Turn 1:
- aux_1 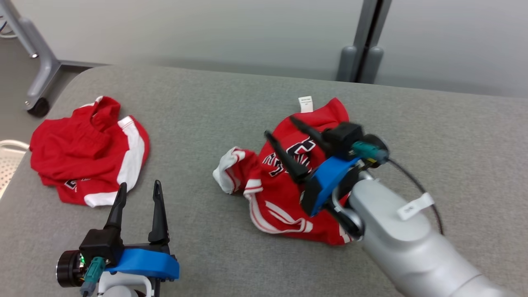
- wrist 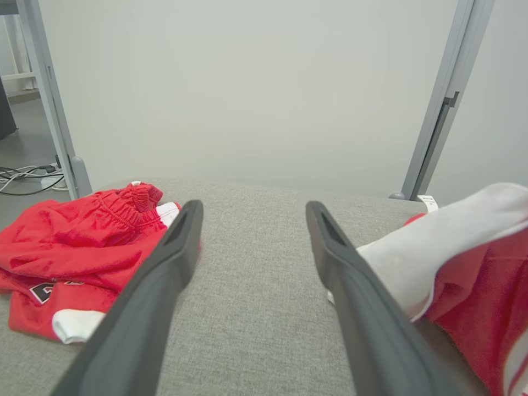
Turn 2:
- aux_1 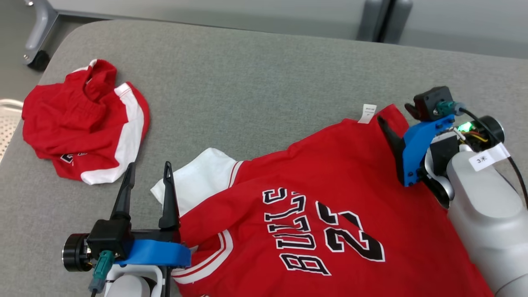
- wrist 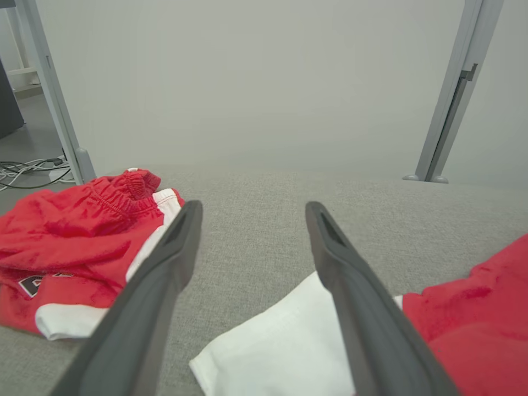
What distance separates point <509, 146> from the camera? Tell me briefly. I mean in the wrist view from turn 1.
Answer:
It's about 61.0 centimetres away.
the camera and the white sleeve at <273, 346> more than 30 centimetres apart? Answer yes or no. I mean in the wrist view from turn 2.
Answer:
No
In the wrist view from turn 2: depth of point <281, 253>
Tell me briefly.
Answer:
That's 25.3 centimetres.
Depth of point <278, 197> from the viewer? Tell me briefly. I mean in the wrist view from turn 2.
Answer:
34.3 centimetres or so.
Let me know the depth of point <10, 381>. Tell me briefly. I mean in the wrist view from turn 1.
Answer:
Around 17.5 centimetres.
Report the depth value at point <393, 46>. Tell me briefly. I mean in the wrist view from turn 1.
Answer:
I'd say 55.3 centimetres.
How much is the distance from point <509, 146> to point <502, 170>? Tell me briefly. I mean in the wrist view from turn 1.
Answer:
approx 6.2 centimetres
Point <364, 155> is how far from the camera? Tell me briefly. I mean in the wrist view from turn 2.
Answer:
Point <364, 155> sits about 66.6 centimetres away.
